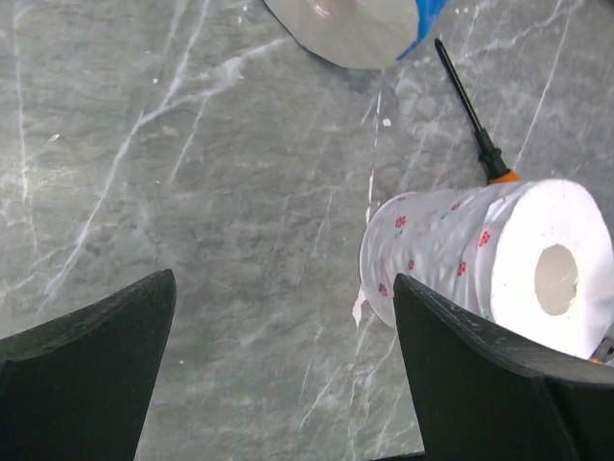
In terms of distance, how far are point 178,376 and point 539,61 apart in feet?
1.348

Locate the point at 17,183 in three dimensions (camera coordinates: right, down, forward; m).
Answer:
(-0.147, -0.024, 0.207)

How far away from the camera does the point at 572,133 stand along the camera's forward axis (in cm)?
41.6

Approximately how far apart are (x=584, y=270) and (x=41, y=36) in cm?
32.0

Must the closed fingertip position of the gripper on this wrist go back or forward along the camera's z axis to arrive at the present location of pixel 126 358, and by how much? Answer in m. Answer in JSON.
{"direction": "back", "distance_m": 0.042}

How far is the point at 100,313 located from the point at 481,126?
32.8 cm

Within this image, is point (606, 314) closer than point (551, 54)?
Yes

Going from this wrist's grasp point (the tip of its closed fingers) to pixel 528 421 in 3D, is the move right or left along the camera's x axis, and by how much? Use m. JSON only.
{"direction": "right", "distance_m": 0.043}

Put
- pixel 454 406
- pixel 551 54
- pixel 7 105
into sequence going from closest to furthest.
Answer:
pixel 454 406, pixel 7 105, pixel 551 54

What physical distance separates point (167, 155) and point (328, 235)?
11.9 centimetres

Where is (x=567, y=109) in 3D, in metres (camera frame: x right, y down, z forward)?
(0.258, -0.120, 0.411)

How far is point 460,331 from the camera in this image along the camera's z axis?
0.092 metres

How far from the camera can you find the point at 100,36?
0.222 meters

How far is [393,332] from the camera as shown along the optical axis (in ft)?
1.047

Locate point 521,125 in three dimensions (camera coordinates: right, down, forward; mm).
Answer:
(196, -96, 380)

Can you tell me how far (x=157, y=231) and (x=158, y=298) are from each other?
0.385 feet

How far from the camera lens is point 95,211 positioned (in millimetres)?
223

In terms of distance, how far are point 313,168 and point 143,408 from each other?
19.6 cm

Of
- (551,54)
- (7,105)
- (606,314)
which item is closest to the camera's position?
(7,105)

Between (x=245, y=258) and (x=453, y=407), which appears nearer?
(x=453, y=407)

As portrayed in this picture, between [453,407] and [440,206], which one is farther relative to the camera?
[440,206]

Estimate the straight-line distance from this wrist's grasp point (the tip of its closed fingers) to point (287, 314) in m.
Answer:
0.134

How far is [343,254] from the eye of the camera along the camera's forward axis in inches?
11.68

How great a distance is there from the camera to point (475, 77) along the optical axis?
0.352 metres

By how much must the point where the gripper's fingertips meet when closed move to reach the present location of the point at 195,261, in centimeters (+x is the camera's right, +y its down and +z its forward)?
(-5.9, 0.0, 10.0)

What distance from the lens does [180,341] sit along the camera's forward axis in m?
0.246

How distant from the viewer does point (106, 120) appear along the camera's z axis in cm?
22.5
